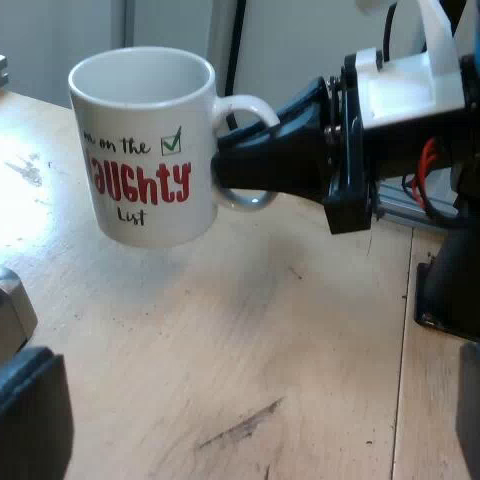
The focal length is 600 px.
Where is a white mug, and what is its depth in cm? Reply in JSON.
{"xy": [149, 109], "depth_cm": 30.8}
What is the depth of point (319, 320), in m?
0.462
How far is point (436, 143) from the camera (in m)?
0.313
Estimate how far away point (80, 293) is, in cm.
44.1
